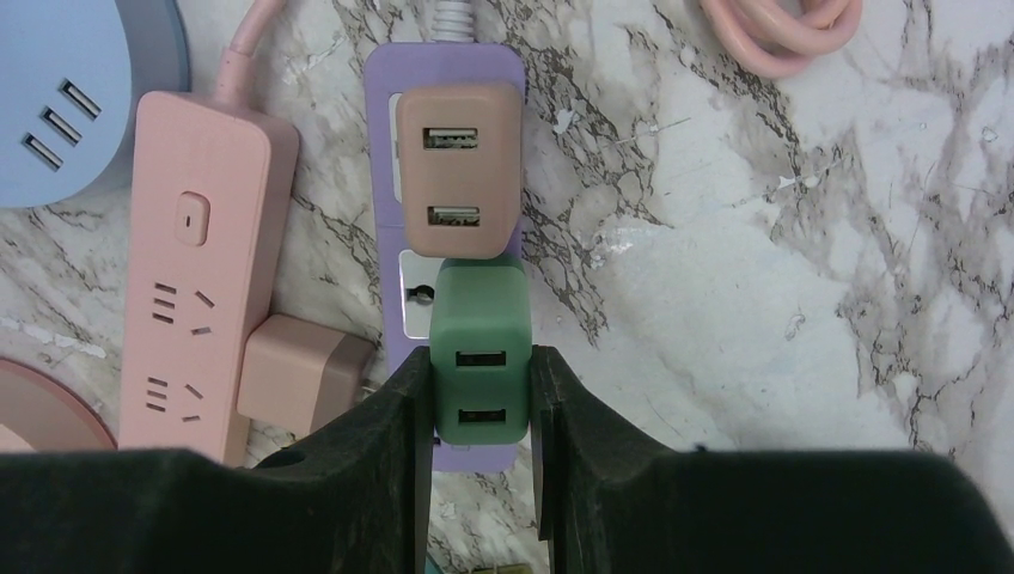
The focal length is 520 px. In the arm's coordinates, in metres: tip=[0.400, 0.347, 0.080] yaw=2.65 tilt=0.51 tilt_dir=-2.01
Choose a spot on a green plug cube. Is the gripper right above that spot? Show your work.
Green plug cube: at (478, 341)
Going straight down, the gripper lands at: (487, 354)
Offset right in the image ~ 0.000 m
Offset up in the image ~ 0.013 m
Image right, in the arm's axes = (cos(yaw), sin(yaw)) = (cos(2.65), sin(2.65)) = (-0.882, 0.472)
Image up, in the arm's axes = (-sin(yaw), cos(yaw)) = (-0.472, -0.882)
Move = offset right * image right + offset up * image up = 0.000 * (-0.882, 0.472) + 0.013 * (-0.472, -0.882) = (-0.006, -0.011) m
Goal = tip + move = (0.400, 0.347) + (-0.006, -0.011) = (0.394, 0.336) m
Length of the move = sqrt((-0.006)**2 + (-0.011)**2) = 0.013 m
Lined up (within 0.02 m)? 0.013 < 0.02, so yes
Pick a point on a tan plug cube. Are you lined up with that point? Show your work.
Tan plug cube: at (458, 173)
Going straight down, the gripper lands at: (487, 354)
Offset right in the image ~ -0.005 m
Offset up in the image ~ 0.053 m
Image right, in the arm's axes = (cos(yaw), sin(yaw)) = (cos(2.65), sin(2.65)) = (-0.882, 0.472)
Image up, in the arm's axes = (-sin(yaw), cos(yaw)) = (-0.472, -0.882)
Move = offset right * image right + offset up * image up = -0.005 * (-0.882, 0.472) + 0.053 * (-0.472, -0.882) = (-0.021, -0.049) m
Goal = tip + move = (0.400, 0.347) + (-0.021, -0.049) = (0.379, 0.298) m
Length of the move = sqrt((-0.021)**2 + (-0.049)**2) = 0.053 m
Lined up (within 0.02 m)? 0.053 >= 0.02, so no
